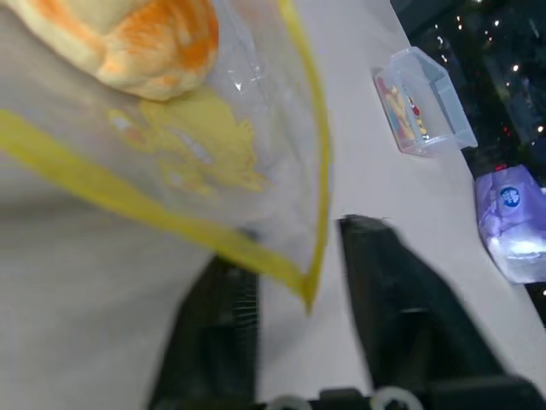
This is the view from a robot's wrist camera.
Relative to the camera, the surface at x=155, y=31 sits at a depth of 12 cm.
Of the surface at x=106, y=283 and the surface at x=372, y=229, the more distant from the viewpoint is the surface at x=106, y=283.
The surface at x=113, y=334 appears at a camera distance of 10 cm.
